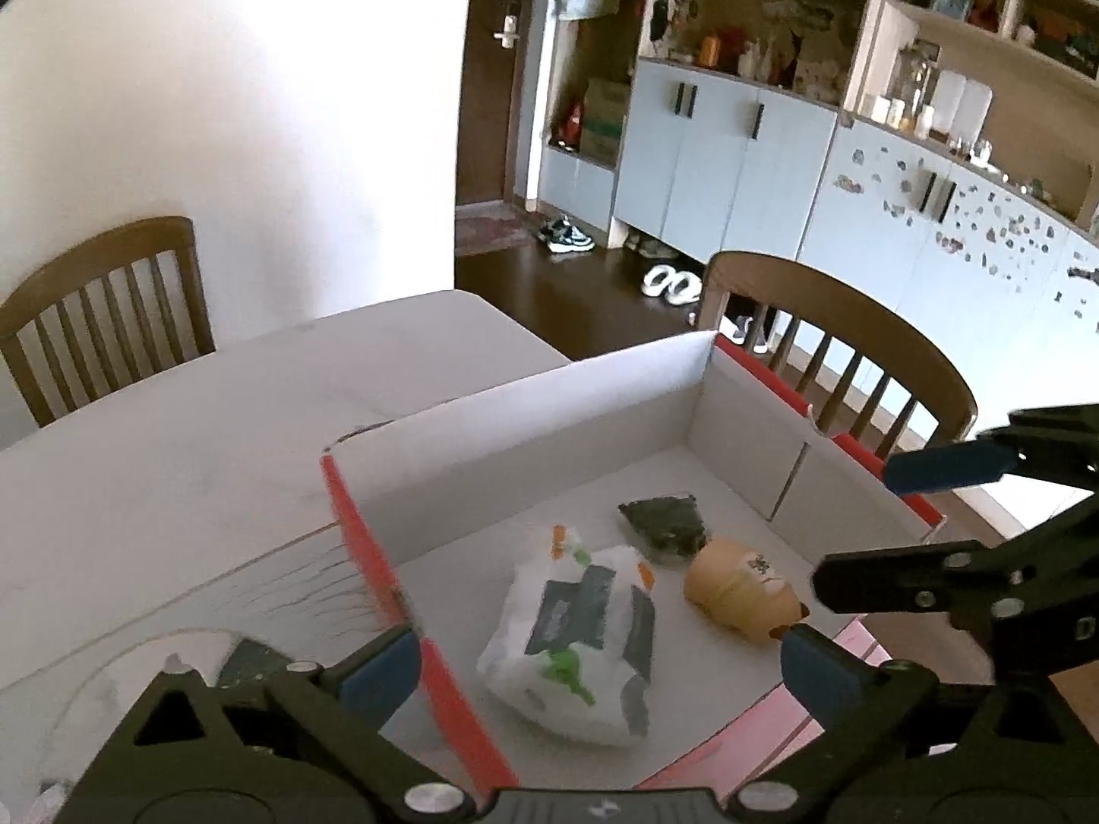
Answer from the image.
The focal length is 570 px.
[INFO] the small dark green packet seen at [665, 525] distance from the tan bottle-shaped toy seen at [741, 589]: 3 inches
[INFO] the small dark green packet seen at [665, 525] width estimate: 2 inches
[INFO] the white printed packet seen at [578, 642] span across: 3 inches
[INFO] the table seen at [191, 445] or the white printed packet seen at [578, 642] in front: The white printed packet
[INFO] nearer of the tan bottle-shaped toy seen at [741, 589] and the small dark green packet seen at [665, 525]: The tan bottle-shaped toy
